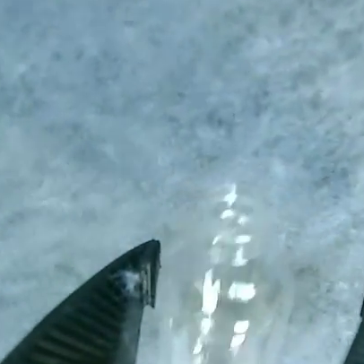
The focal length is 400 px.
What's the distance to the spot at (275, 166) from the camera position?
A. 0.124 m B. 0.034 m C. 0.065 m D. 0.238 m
A
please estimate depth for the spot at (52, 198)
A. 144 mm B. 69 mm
A
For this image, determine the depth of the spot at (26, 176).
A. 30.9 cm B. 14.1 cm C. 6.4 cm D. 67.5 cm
B
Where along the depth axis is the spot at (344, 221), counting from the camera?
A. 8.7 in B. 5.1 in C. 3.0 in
B
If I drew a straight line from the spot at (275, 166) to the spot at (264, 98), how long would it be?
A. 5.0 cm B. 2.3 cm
B
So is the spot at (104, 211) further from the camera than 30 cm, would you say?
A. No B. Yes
A
